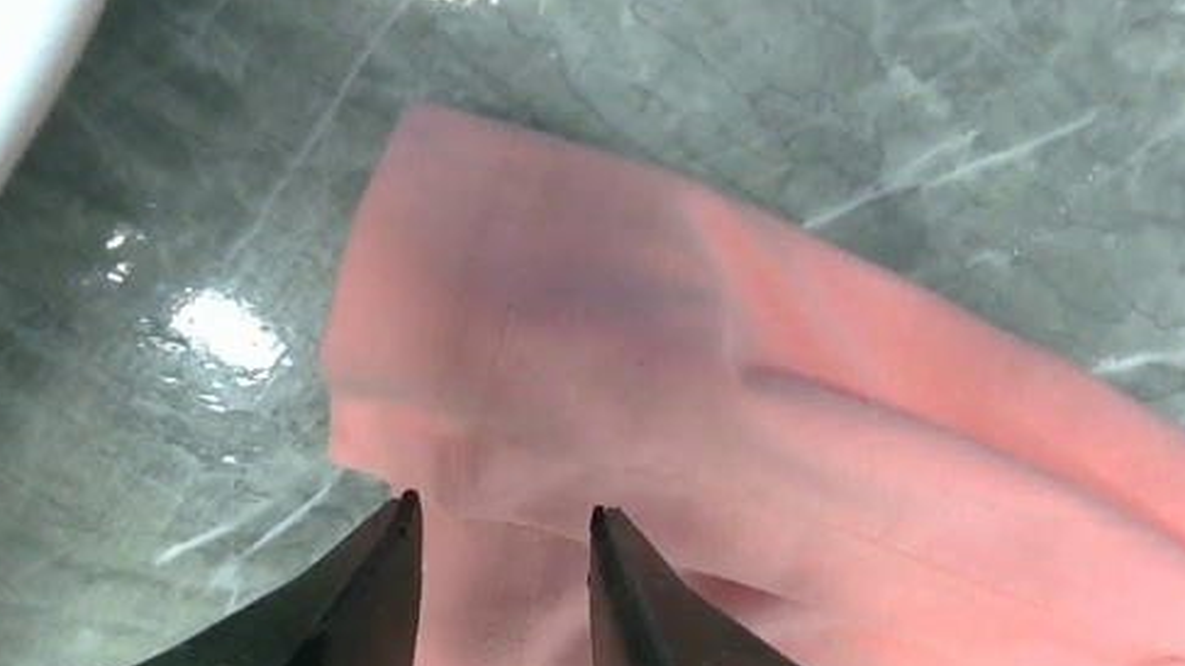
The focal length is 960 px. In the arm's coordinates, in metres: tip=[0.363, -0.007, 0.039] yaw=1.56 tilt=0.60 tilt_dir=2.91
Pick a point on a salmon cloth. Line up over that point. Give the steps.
Salmon cloth: pixel (922, 503)
Going straight down, the gripper lands at: (493, 480)
Error right in the picture ≈ 0.077 m
Error up in the picture ≈ -0.005 m
Picture right, in the arm's axes = (cos(yaw), sin(yaw)) = (cos(1.56), sin(1.56)) = (0.011, 1.000)
Picture up, in the arm's axes = (-sin(yaw), cos(yaw)) = (-1.000, 0.011)
Move = error right × picture right + error up × picture up = 0.077 × (0.011, 1.000) + (-0.005) × (-1.000, 0.011) = (0.006, 0.077) m
Target = tip + move = (0.363, -0.007) + (0.006, 0.077) = (0.369, 0.070) m
Distance to move = √(0.006² + 0.077²) = 0.077 m
Lined up before the move (within 0.02 m)? 0.077 ≥ 0.02, so no
